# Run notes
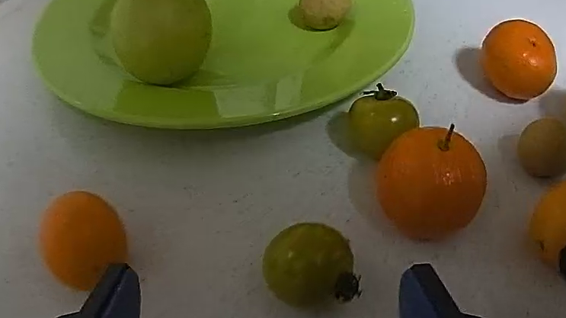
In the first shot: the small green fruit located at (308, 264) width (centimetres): 3
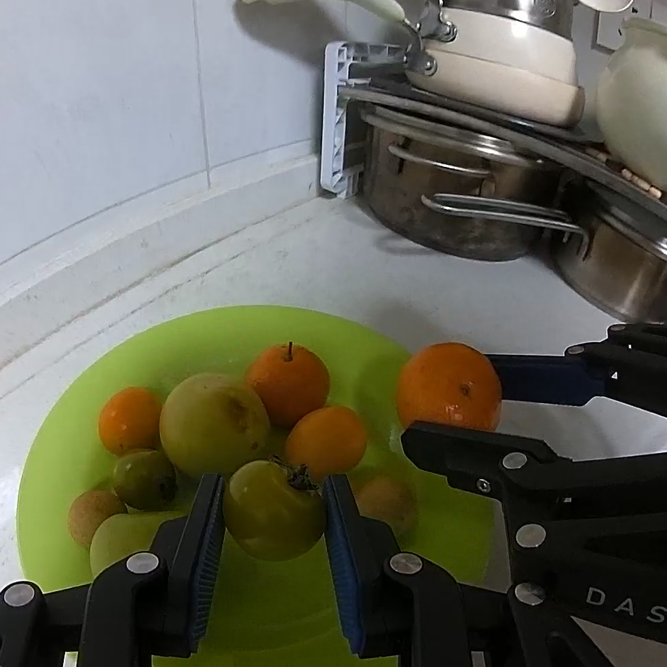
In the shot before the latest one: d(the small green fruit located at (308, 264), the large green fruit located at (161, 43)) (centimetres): 12
